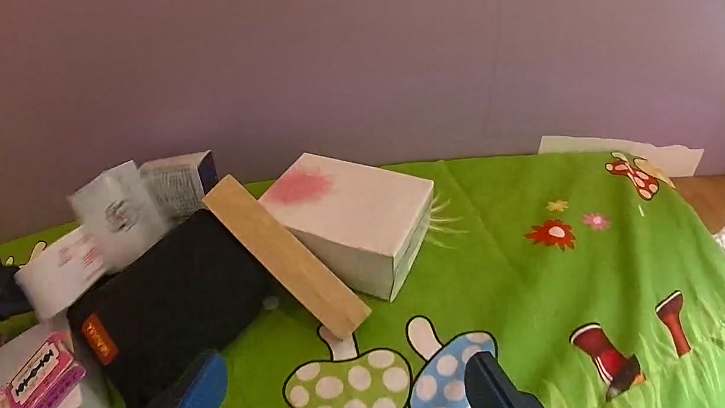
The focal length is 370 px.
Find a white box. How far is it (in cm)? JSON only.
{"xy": [363, 225], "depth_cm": 18.1}
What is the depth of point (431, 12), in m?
0.19
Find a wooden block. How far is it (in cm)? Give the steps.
Location: (286, 254)
Edge pixels: (215, 188), (356, 329)
Span in pixels = √((356 - 215)² + (329 - 188)²) = 199 px
True span ≈ 9.6 cm
Distance from the camera = focal length · true span / span in pixels = 370 · 9.6 / 199 = 17.8 cm
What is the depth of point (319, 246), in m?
0.18
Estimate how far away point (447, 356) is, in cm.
16.4
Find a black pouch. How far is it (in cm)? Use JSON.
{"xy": [173, 302], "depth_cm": 15.0}
